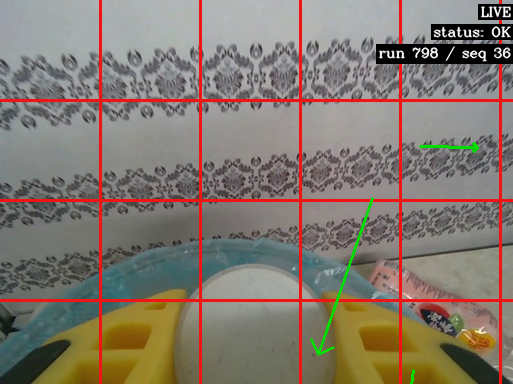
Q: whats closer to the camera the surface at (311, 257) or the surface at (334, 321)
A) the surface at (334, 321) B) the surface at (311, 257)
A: A
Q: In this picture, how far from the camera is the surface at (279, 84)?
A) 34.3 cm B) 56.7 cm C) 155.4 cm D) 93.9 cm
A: A
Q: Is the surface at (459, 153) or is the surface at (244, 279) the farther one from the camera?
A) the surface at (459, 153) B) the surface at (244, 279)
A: A
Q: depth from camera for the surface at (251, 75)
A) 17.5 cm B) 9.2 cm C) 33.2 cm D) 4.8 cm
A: C
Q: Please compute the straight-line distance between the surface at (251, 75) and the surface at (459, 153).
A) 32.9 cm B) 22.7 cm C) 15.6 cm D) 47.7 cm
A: A
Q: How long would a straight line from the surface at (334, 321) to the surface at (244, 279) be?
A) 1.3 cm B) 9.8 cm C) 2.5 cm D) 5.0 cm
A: C
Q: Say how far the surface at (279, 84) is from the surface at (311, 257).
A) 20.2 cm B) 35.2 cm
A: A
